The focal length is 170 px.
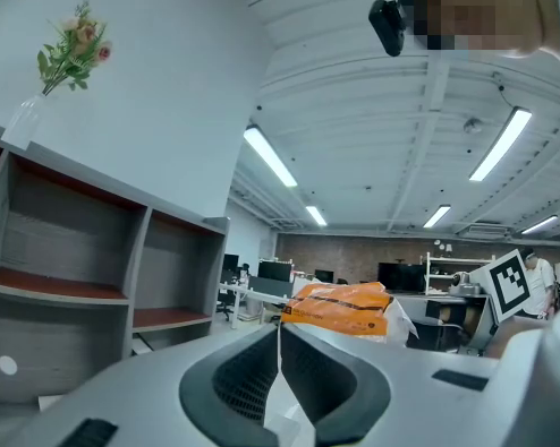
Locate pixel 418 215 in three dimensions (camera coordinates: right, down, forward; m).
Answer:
(3.489, -0.249, 3.621)

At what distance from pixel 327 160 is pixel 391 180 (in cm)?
127.1

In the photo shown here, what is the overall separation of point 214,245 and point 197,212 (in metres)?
0.148

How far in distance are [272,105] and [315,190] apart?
80.85 inches

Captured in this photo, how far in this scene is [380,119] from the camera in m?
1.659

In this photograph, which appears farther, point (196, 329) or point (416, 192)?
point (416, 192)

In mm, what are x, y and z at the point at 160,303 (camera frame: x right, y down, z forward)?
(-375, 246, 436)

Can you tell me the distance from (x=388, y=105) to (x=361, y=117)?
1.068 ft

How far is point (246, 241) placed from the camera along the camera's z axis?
4.621 meters

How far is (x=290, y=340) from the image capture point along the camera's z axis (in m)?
0.089

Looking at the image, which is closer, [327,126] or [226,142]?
[226,142]

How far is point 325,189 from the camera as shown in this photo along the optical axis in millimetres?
3408

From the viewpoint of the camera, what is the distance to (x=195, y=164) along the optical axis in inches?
22.88

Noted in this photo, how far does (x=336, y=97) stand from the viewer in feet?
5.052

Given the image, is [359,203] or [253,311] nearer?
[253,311]

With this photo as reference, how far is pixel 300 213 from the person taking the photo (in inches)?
185.65

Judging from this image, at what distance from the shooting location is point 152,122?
0.419 metres
